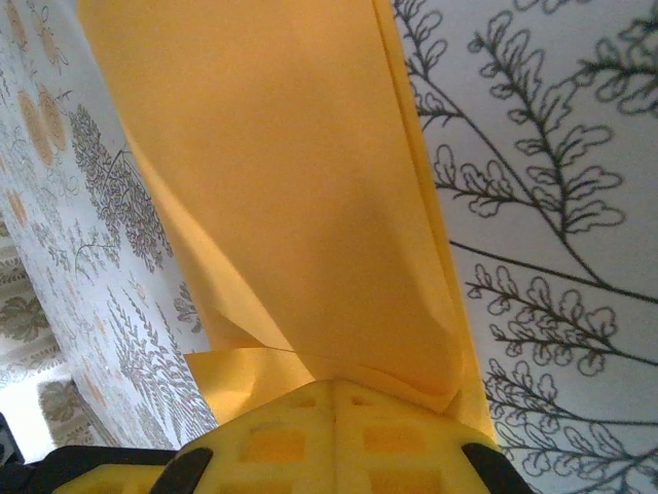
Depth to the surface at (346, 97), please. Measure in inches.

2.5

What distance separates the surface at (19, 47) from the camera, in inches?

7.1

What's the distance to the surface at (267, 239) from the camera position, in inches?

3.6

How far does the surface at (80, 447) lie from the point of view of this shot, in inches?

4.2

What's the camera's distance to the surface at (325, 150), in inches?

2.8

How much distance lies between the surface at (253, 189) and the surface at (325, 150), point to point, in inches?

1.0

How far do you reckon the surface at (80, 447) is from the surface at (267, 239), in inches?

3.1

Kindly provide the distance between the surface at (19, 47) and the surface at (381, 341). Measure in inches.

8.4

